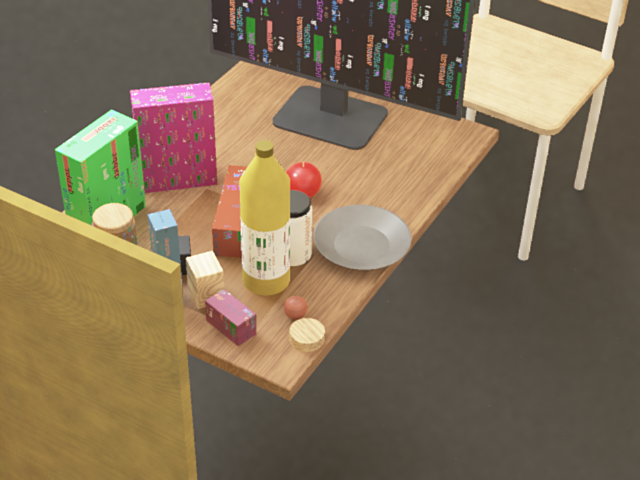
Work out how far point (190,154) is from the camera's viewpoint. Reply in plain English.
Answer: Approximately 235 centimeters.
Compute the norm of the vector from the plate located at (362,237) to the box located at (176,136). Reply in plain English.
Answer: Looks like 41 centimeters.
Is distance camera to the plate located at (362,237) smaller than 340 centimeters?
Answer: Yes
